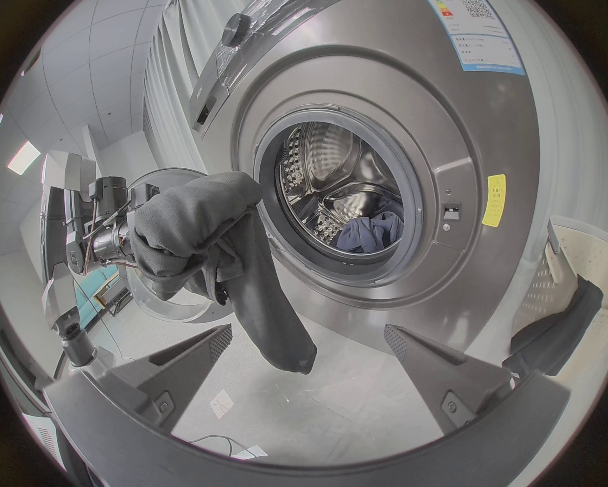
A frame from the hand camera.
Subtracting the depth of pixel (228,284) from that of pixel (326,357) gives twenty-eight centimetres.
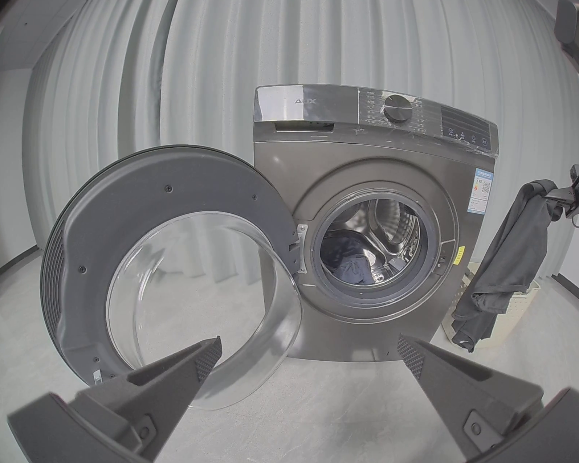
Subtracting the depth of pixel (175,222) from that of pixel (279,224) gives fourteen centimetres.
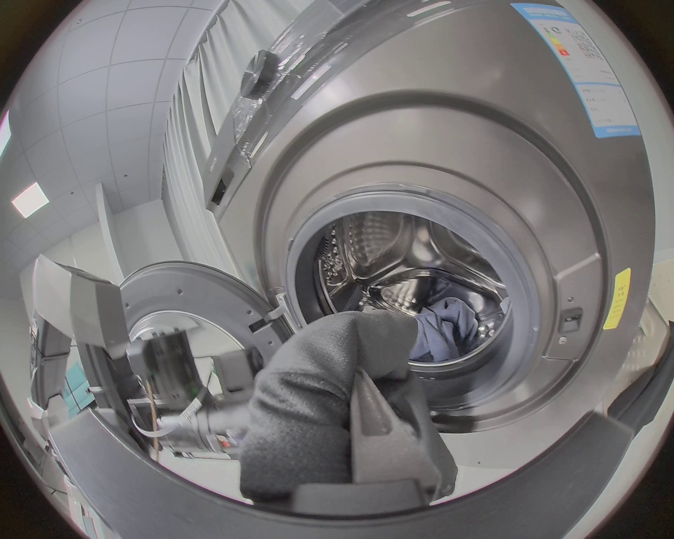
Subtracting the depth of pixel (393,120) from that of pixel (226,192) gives sixteen centimetres.
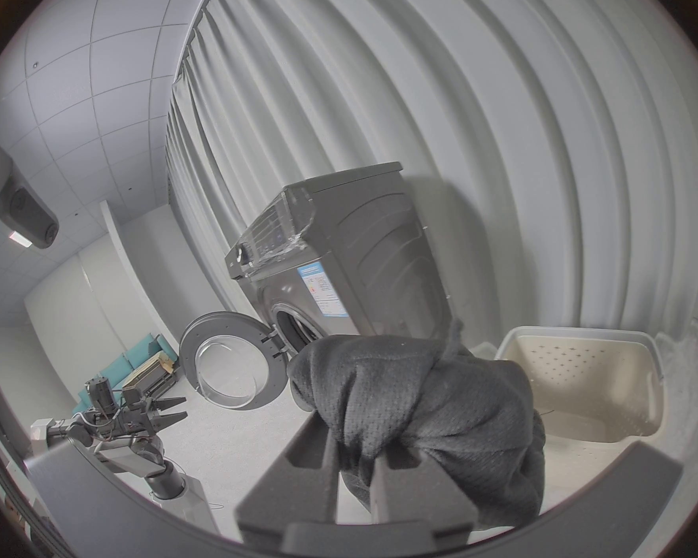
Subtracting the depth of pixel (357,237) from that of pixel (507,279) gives twenty centimetres.
